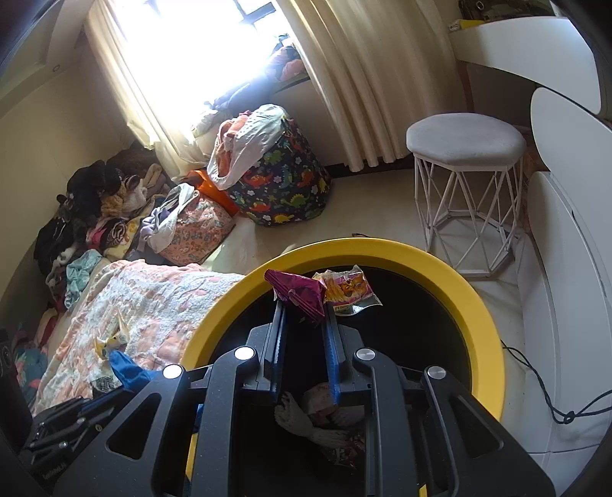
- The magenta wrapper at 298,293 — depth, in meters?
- 0.107 meters
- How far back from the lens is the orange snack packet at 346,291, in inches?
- 4.7 inches
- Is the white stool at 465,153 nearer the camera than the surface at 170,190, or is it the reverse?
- the white stool at 465,153
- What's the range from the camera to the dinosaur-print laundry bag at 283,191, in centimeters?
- 109.8 centimeters
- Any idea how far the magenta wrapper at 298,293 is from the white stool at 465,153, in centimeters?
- 50.7 centimeters
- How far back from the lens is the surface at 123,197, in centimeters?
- 132.5 centimeters
